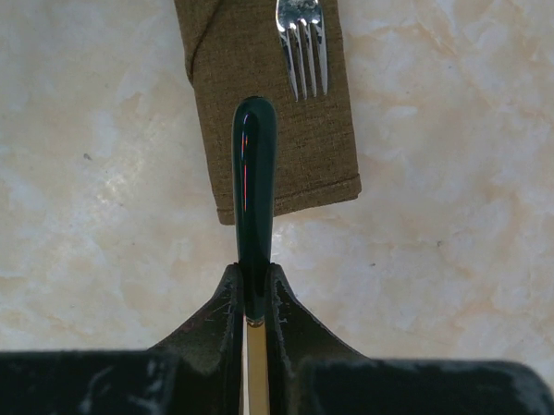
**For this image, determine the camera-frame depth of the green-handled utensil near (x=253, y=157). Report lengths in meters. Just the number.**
0.120

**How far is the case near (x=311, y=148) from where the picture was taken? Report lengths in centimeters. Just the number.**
21.4

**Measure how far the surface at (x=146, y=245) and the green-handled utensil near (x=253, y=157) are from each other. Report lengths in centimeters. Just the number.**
14.5

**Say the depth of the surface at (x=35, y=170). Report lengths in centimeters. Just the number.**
21.9

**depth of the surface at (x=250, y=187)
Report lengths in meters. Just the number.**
0.123

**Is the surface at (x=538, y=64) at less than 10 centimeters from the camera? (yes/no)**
no

